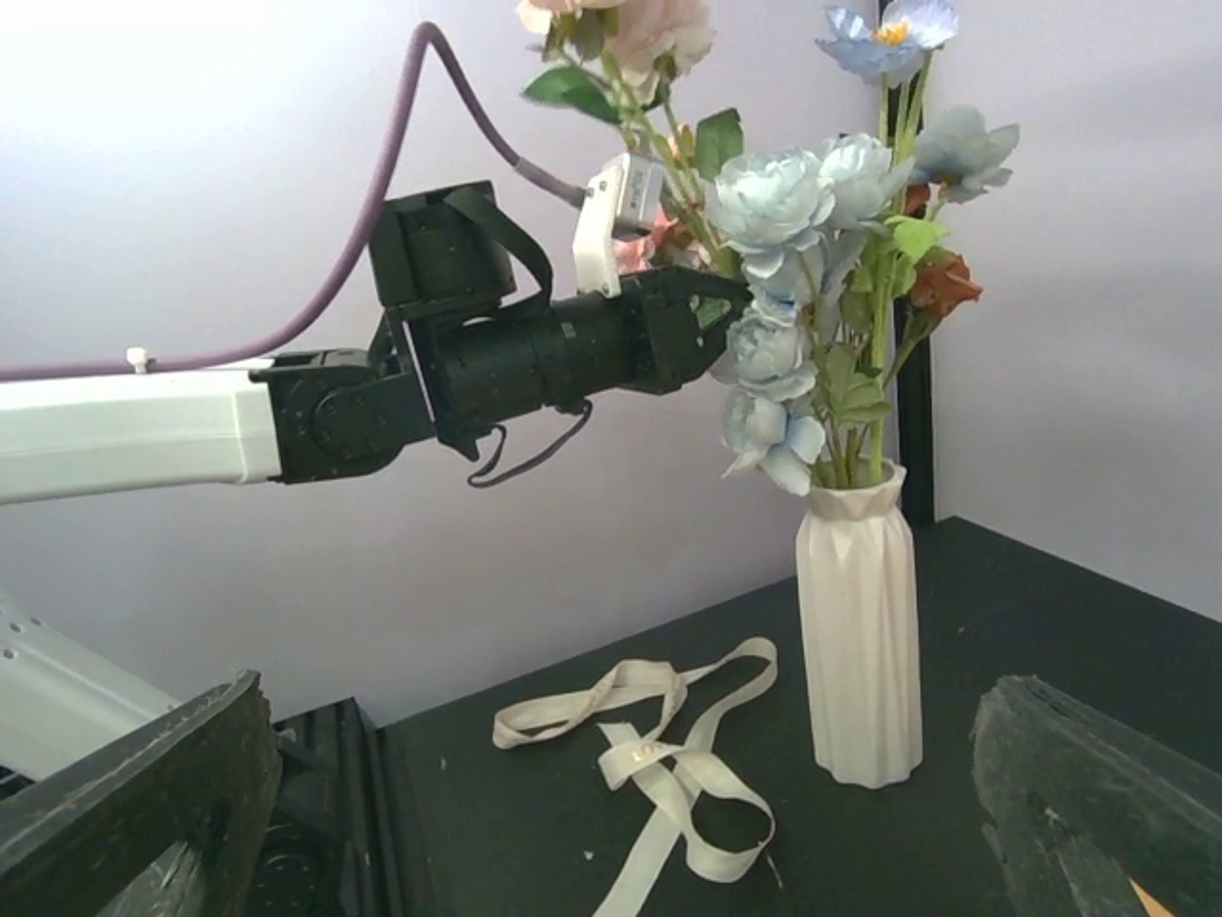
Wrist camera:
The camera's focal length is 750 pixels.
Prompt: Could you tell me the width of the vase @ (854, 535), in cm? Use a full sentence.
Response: From the image, the width of the vase @ (854, 535) is estimated at 7.8 cm.

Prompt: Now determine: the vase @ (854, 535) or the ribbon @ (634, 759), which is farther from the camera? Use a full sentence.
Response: In this photo, of the vase @ (854, 535) and the ribbon @ (634, 759), the more distant one is the ribbon.

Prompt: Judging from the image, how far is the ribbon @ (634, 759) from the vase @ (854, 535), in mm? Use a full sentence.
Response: Measured in 3D, the distance from the ribbon @ (634, 759) to the vase @ (854, 535) is 248 mm.

